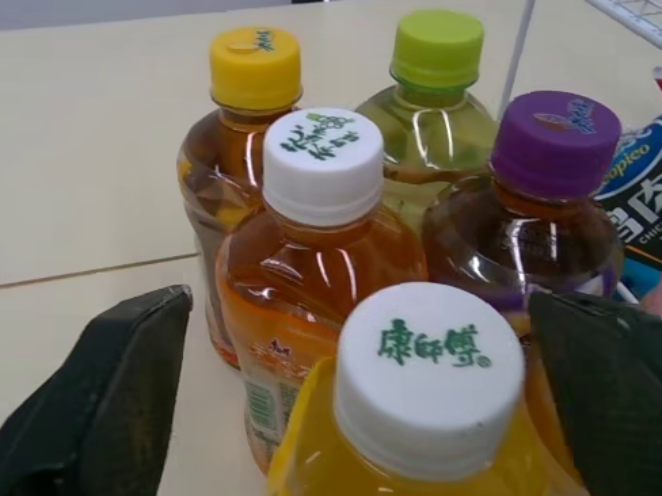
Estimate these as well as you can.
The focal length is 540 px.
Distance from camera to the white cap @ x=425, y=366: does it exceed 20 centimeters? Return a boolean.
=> False
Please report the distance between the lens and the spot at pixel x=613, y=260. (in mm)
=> 152 millimeters
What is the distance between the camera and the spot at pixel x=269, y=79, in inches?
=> 6.6 inches
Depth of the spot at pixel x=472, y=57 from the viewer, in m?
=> 0.176 meters
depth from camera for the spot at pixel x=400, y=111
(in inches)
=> 7.6 inches
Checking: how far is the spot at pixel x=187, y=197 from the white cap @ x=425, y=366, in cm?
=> 13.6 centimeters
